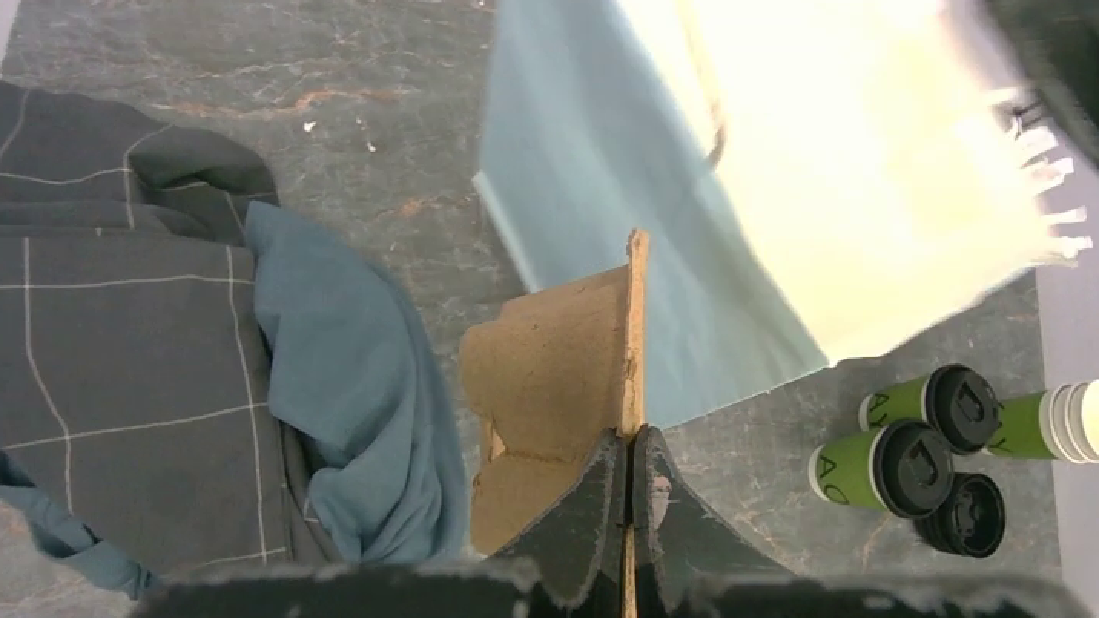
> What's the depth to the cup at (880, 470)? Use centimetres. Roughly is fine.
58
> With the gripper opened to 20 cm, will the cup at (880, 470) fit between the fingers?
Yep
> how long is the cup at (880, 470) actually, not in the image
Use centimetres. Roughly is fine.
13
